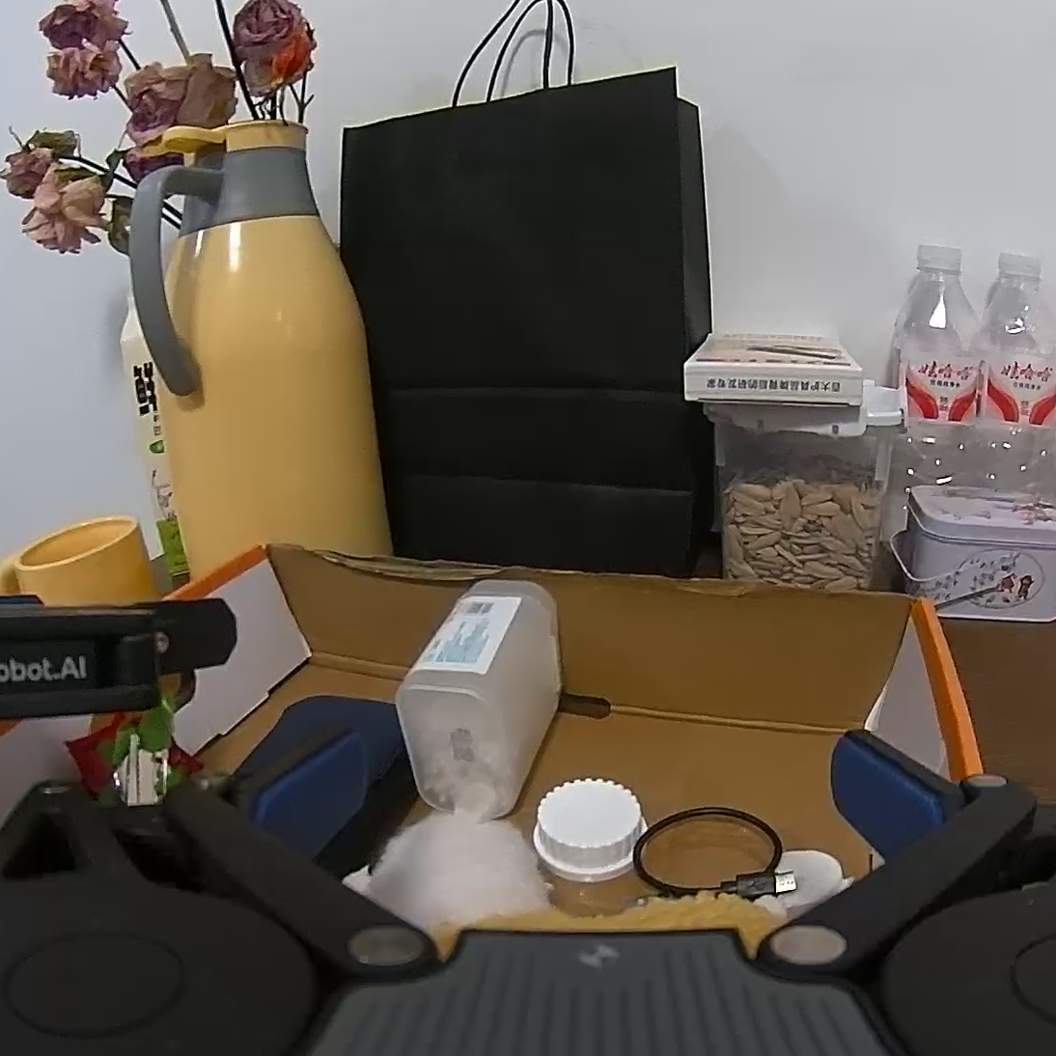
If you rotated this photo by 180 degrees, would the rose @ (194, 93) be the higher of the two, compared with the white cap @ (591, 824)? no
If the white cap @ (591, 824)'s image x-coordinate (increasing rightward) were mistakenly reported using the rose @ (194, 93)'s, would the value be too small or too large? too small
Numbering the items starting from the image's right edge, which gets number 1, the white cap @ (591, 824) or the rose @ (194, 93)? the white cap
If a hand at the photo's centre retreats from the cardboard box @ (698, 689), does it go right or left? left
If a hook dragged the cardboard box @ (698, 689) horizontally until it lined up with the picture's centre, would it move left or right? left
